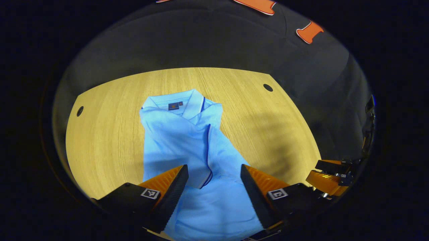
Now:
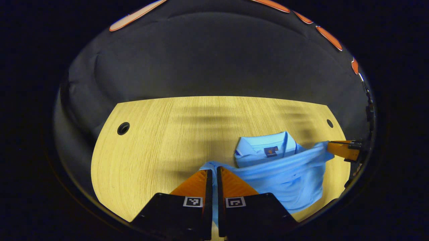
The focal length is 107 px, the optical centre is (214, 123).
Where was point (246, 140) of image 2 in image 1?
[151, 98]
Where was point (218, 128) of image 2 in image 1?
[135, 91]
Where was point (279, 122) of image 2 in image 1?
[190, 80]
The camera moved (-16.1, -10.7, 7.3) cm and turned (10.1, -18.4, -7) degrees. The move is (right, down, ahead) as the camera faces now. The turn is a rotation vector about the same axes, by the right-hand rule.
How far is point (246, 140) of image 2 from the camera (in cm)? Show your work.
Same point in image 1: (151, 98)
Lens distortion: too large to triangulate
Depth ≈ 26.1 cm
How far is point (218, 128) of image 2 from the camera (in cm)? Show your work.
Same point in image 1: (135, 91)
Lens distortion: too large to triangulate
Depth ≈ 29.4 cm
